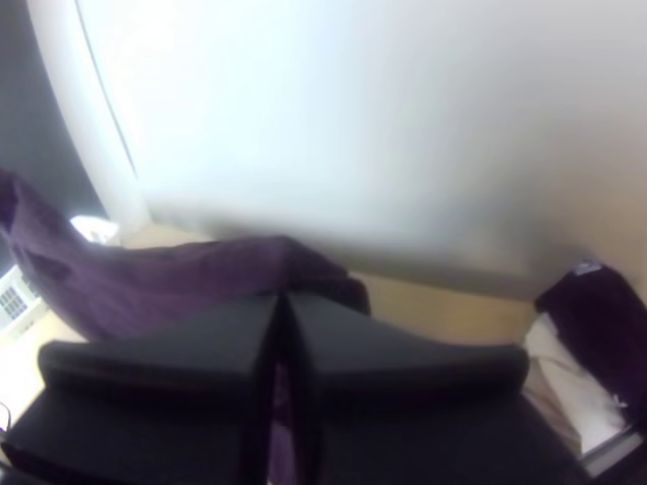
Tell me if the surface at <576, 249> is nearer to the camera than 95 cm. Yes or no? Yes
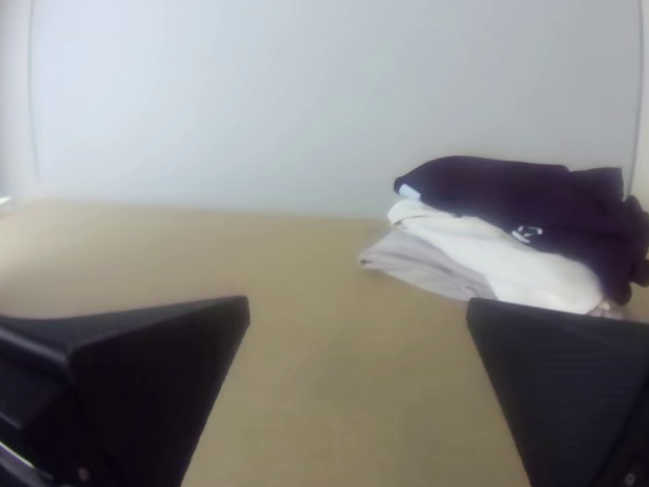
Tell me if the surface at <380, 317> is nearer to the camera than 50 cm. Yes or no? Yes
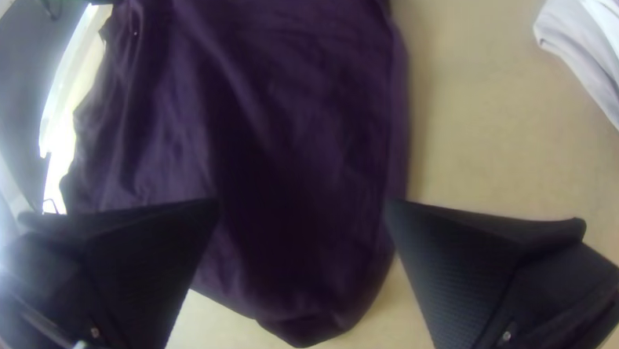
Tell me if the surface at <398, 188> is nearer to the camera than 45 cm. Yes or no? Yes
